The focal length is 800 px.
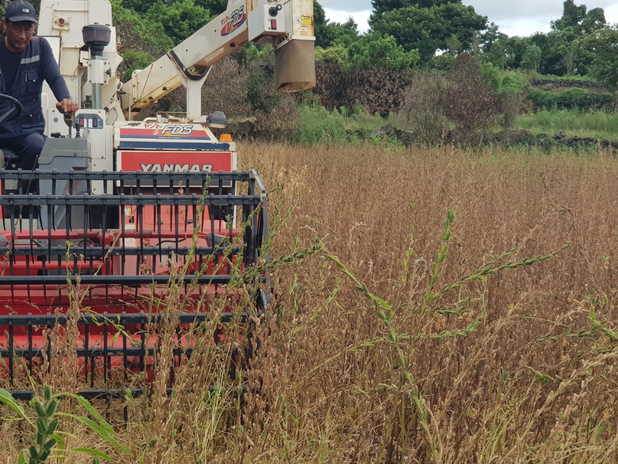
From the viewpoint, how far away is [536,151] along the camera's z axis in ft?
45.2

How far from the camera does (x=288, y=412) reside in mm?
3074

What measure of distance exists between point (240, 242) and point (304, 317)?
451 mm

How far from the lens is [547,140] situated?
18213mm

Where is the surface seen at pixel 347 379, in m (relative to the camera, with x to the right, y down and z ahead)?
(0.17, 0.65, 3.49)

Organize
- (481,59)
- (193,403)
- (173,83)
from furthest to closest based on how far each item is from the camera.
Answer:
1. (481,59)
2. (173,83)
3. (193,403)

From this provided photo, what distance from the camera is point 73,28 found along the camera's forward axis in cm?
781

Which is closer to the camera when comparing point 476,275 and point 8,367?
point 476,275

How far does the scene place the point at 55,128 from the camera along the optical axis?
7.43 meters

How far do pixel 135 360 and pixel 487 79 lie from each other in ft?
56.4

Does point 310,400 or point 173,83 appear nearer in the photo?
point 310,400

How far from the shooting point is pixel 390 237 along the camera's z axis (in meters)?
5.77

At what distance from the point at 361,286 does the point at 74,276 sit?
5.90ft

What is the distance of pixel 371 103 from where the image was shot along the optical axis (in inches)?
907

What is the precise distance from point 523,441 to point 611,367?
43cm

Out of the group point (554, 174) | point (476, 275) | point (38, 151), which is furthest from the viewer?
point (554, 174)

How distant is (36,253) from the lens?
152 inches

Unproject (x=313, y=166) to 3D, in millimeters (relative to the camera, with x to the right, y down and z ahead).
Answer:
(65, -952, 11729)

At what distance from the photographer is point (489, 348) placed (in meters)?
3.31

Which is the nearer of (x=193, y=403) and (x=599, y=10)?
(x=193, y=403)

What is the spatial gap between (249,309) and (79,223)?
2.53m

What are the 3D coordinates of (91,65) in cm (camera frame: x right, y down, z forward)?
(-182, -139, 664)

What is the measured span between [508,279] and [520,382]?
77cm
